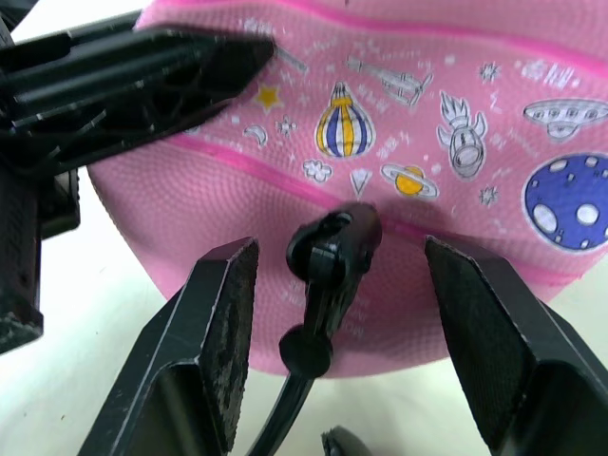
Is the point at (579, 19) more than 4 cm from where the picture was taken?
yes

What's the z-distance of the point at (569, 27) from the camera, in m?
0.074 m

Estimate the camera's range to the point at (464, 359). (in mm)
76 mm

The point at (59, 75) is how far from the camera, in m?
0.092 m

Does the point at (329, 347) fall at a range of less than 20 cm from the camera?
yes

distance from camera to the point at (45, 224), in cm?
10.6 cm

